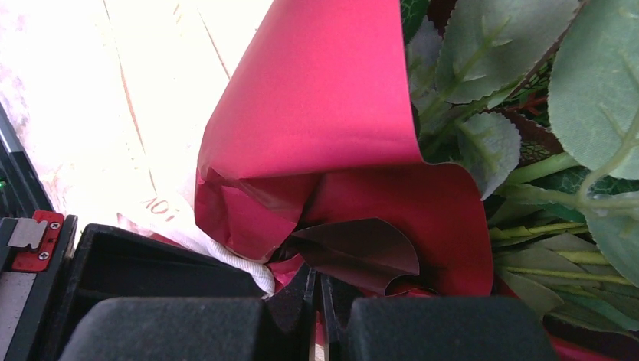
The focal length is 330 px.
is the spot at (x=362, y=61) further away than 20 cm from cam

No.

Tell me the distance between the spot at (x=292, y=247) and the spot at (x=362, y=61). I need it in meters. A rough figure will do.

Around 0.09 m, point to point.

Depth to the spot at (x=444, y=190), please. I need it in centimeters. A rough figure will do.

Its depth is about 9 cm.

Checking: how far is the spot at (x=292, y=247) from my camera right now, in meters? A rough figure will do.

Around 0.14 m.

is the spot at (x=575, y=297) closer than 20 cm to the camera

Yes.

